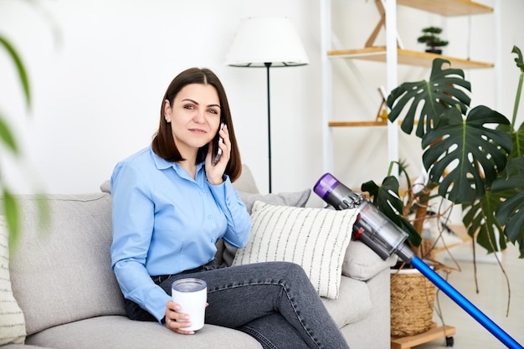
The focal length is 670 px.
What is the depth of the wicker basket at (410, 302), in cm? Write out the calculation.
Edges: (413, 268), (413, 335)
Physical span ~ 29.3 cm
Apparent span = 335 - 268 = 67 px
Depth = focal length * physical span / apparent span = 670 * 29.3 / 67 = 293.0 cm
